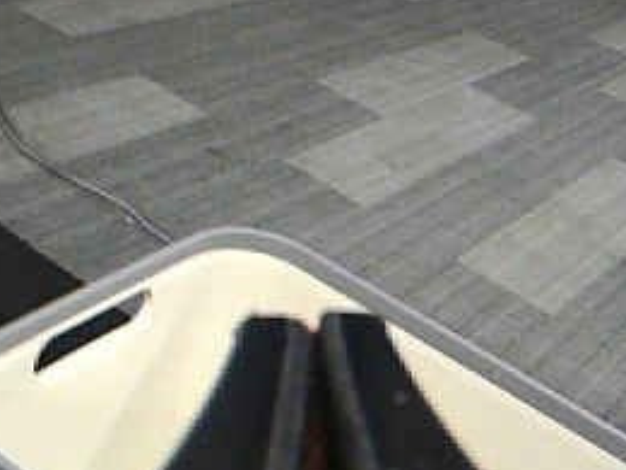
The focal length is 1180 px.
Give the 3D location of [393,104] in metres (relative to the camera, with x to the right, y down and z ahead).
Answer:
(0.226, -0.362, 3.303)

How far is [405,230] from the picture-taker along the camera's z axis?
272.2 centimetres

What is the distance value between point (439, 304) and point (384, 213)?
13.68 inches

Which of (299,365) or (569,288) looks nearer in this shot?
(299,365)

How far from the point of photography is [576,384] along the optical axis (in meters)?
2.36

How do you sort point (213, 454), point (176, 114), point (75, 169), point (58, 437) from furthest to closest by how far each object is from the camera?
point (176, 114)
point (75, 169)
point (58, 437)
point (213, 454)

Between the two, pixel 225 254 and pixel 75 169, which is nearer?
pixel 225 254

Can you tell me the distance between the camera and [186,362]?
72.0 centimetres

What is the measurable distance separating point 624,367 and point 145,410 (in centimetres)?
189.3

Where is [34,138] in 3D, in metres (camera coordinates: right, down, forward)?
(-0.630, -0.218, 2.683)

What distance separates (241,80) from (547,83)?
3.495 feet

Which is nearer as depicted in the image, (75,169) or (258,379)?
(258,379)

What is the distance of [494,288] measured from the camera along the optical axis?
2596mm

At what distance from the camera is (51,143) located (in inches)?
106.05

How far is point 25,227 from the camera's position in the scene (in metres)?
2.38

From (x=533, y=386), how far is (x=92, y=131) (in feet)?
7.38

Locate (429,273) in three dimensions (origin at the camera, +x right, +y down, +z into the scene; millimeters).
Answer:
(251, 81, 2585)

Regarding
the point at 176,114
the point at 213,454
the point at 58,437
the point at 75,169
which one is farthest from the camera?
the point at 176,114

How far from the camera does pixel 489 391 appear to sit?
2.158 feet

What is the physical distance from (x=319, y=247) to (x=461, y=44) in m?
1.49

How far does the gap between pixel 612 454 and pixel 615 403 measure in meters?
1.78

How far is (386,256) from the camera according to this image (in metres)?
2.60

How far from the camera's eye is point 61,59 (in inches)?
120.58
